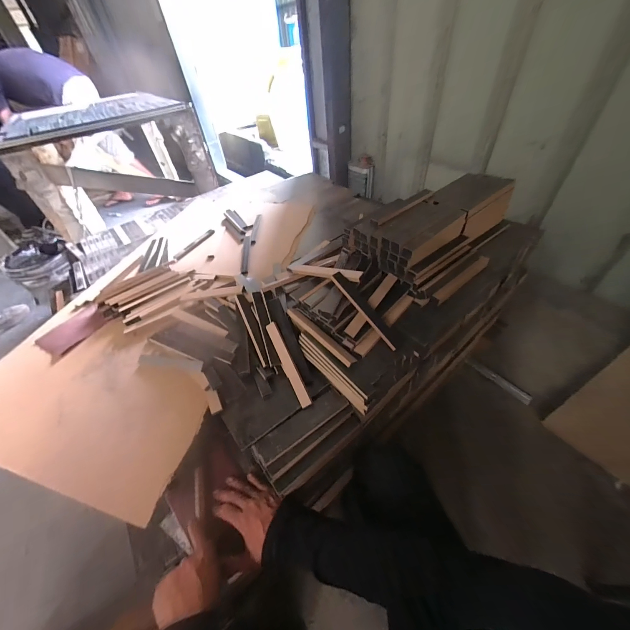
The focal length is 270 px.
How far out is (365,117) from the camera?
1119mm

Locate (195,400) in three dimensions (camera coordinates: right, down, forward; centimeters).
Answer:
(-22.6, 16.1, 51.7)

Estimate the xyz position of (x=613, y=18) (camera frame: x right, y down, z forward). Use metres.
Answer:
(0.572, -0.570, 0.527)

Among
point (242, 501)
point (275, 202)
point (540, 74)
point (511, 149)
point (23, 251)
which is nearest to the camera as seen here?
point (242, 501)

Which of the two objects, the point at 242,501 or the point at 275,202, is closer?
the point at 242,501

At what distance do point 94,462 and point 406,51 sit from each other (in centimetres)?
135.9

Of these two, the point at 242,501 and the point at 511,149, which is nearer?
the point at 242,501

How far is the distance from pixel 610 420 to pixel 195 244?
145.8cm

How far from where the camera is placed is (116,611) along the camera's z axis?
688 mm

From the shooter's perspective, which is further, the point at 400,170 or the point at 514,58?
the point at 400,170

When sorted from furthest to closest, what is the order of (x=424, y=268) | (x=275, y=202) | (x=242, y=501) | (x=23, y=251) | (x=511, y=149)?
(x=23, y=251) → (x=275, y=202) → (x=511, y=149) → (x=424, y=268) → (x=242, y=501)

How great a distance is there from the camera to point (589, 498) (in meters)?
1.04

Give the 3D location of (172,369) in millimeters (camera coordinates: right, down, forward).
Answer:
(-296, 112, 569)

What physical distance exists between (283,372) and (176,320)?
301 mm

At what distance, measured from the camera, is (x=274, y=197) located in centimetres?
112.7

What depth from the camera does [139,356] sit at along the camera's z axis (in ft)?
2.00

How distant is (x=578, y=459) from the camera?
1056 mm

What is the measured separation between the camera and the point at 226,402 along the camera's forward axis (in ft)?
1.67

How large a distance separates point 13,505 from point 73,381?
0.80m

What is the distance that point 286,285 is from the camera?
0.60 meters

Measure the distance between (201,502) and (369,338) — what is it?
40.4 cm

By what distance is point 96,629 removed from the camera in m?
0.66

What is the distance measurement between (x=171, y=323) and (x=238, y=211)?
581mm
